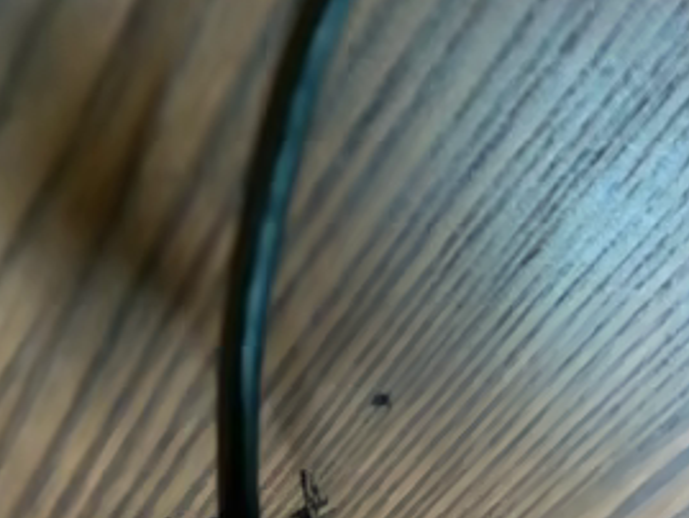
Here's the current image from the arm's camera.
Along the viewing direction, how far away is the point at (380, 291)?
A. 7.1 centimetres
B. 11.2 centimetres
B.

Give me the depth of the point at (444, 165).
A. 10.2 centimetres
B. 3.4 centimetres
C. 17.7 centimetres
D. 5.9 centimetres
A.

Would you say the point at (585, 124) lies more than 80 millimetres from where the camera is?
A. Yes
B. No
A.

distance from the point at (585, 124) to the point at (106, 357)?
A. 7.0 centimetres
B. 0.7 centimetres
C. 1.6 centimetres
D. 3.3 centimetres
A.

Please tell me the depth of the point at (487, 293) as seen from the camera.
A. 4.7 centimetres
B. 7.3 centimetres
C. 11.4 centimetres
C.

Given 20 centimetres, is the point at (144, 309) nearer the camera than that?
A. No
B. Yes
B.

